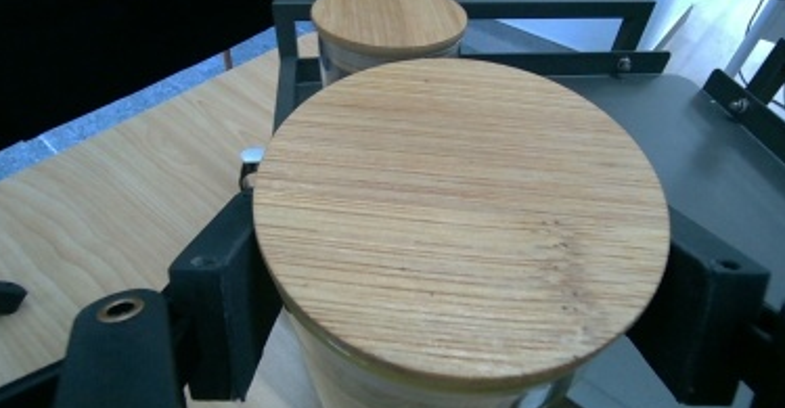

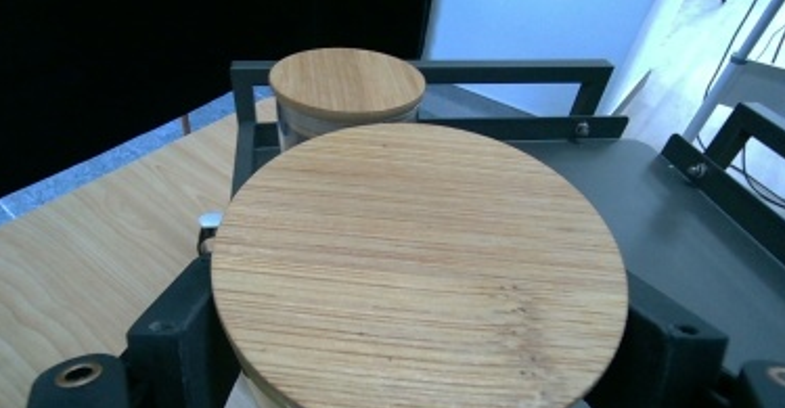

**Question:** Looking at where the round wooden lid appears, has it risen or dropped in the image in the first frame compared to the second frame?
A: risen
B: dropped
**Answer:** A

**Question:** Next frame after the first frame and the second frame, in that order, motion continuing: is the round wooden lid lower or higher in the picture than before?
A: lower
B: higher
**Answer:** A

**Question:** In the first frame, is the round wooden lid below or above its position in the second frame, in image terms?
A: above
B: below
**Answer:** A

